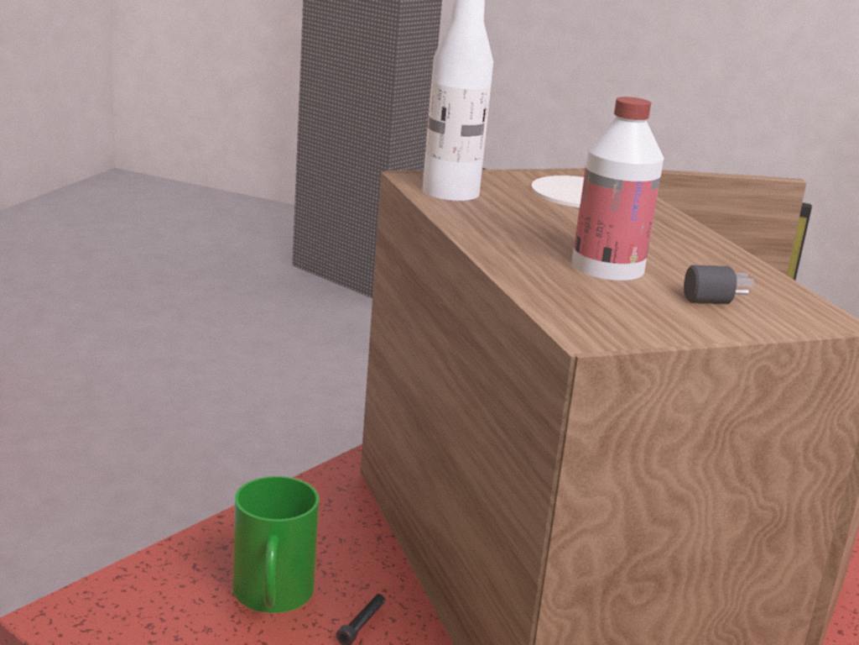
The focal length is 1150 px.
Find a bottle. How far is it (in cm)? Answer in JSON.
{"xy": [618, 196], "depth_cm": 97.5}
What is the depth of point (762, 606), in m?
1.02
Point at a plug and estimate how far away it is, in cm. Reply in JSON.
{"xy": [714, 284], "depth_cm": 95.2}
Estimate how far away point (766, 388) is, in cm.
91.8
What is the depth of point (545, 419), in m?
0.89
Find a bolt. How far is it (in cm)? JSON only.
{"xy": [359, 621], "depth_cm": 112.0}
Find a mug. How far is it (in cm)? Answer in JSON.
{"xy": [275, 544], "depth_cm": 109.0}
